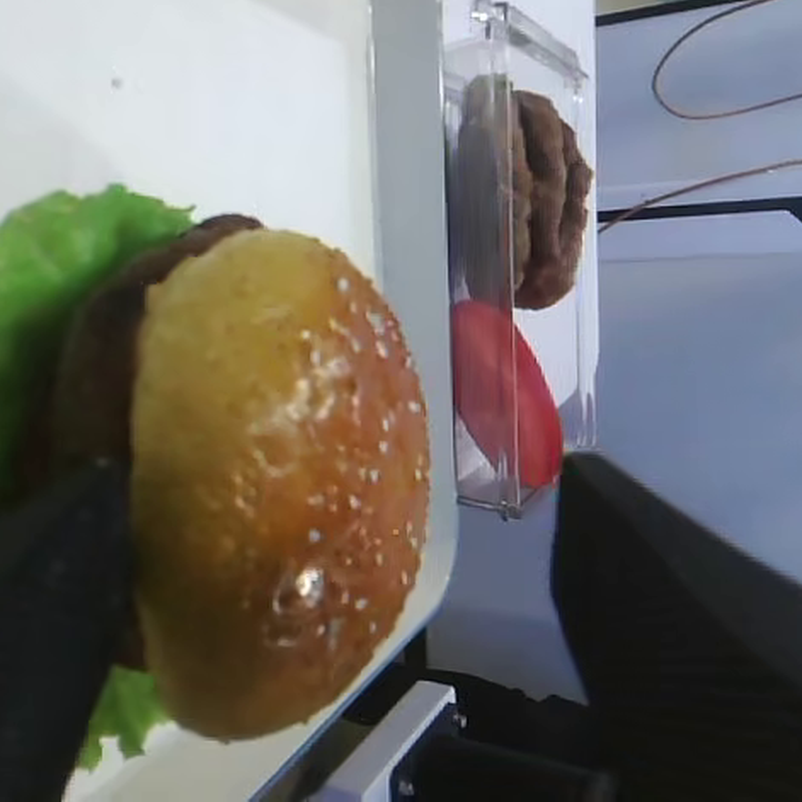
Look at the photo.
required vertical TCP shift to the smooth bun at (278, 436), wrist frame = up by 0.02m
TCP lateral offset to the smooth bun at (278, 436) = left by 0.01m
